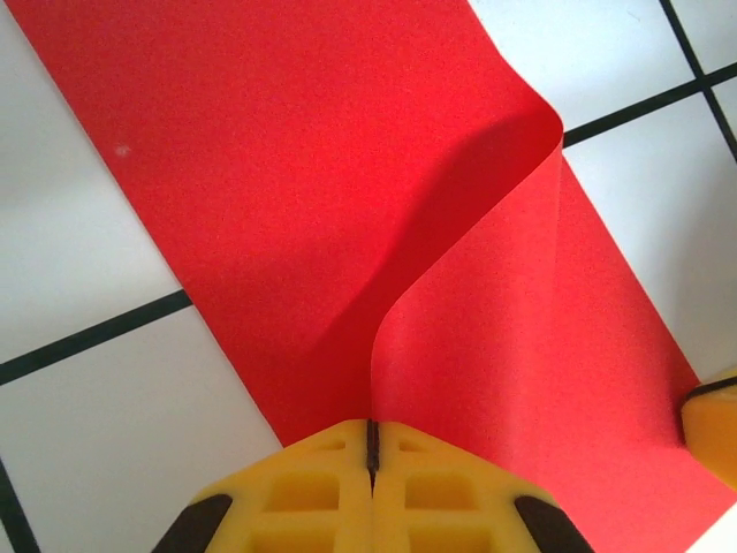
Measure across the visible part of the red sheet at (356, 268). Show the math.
True size ≈ 9.9 cm
Edge pixels: (225, 351), (560, 141)
Size in pixels = sqrt((560 - 225)^2 + (351 - 141)^2) = 395 px
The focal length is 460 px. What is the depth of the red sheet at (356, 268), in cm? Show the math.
Depth = focal length * true size / size in pixels = 460 * 9.9 / 395 = 11.5 cm
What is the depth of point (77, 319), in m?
0.093
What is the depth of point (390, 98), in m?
0.112
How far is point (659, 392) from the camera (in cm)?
11.8
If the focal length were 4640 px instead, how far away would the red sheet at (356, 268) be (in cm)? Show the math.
Depth = focal length * true size / size in pixels = 4640 * 9.9 / 395 = 116.3 cm
